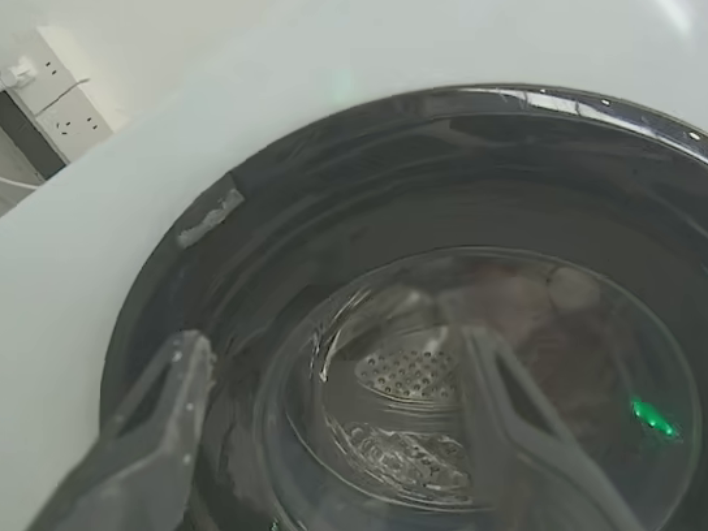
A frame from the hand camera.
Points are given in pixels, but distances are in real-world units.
Euclidean the spot at pixel column 556, row 25–the spot at pixel column 342, row 63:
0.118 m
camera depth of the spot at pixel column 660, row 470:
0.449 m
the spot at pixel column 224, row 311 distance from lens:
0.397 m
depth separation the spot at pixel column 556, row 25 to the spot at pixel column 24, row 299:
0.089 m
